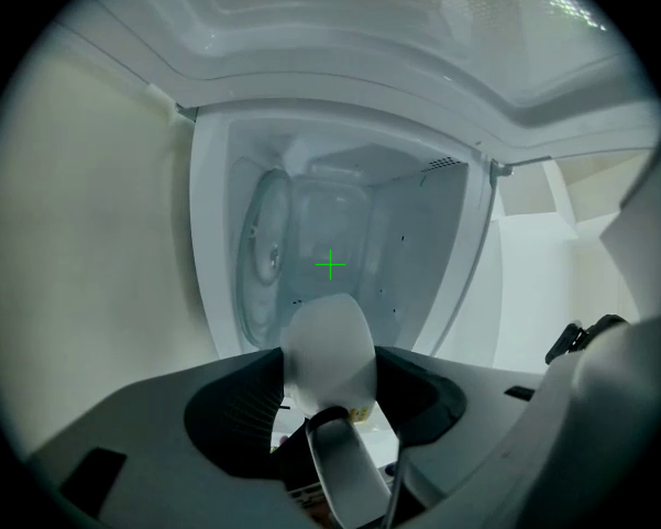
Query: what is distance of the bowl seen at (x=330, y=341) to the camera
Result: approx. 8.2 cm
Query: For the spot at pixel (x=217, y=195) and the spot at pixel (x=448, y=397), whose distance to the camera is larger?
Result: the spot at pixel (x=217, y=195)
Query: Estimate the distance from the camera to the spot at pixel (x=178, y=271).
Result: approx. 10.7 cm
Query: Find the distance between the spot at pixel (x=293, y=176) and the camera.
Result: approx. 29.0 cm
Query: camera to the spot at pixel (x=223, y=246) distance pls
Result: approx. 10.5 cm
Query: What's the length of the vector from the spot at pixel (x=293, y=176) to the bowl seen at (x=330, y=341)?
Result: approx. 30.3 cm
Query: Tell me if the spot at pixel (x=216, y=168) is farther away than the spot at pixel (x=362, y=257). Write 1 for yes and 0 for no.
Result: 0
